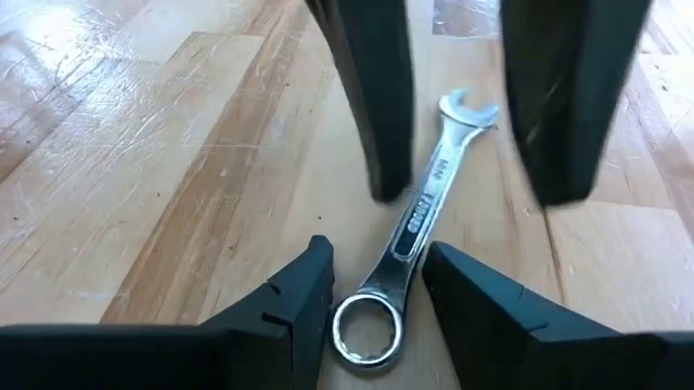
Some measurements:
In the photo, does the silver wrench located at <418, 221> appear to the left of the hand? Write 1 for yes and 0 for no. 0
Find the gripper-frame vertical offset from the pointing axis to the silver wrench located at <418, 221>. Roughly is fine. Go 1 cm up.
